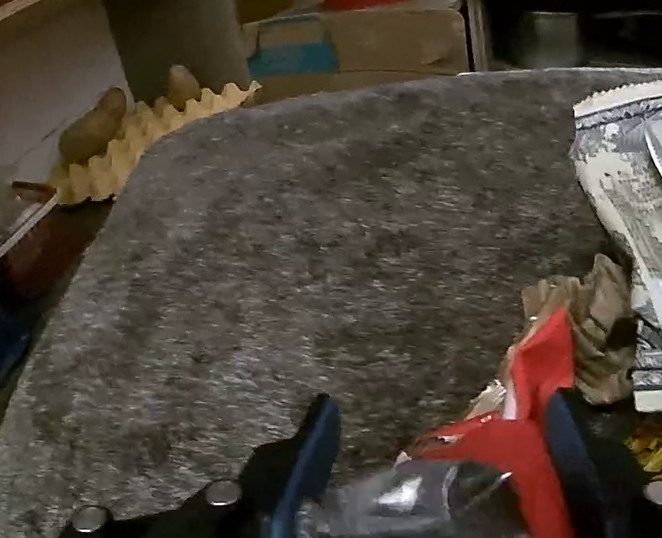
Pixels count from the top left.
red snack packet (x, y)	<541, 473>
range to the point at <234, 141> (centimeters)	36
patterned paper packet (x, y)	<633, 196>
